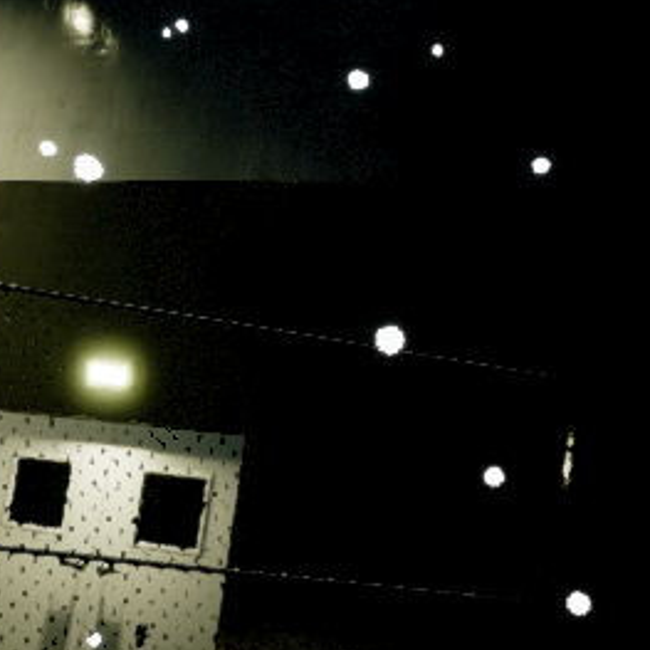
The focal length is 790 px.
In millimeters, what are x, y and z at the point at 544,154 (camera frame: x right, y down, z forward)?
(1978, -1464, 7093)

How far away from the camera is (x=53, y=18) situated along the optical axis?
31.9ft

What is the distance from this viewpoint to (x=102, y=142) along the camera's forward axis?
29.5 feet

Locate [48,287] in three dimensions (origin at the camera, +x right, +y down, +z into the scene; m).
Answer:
(-2.87, -0.32, 8.78)

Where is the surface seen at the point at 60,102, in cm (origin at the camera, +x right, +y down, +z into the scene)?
(-283, -234, 936)

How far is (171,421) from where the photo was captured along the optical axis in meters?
7.81

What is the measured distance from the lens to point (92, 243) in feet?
28.6

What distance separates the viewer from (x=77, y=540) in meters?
7.97

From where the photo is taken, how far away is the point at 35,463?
8.41 m

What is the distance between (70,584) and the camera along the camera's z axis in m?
7.87

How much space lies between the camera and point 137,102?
29.4ft

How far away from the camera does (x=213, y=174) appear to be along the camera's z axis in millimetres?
8364
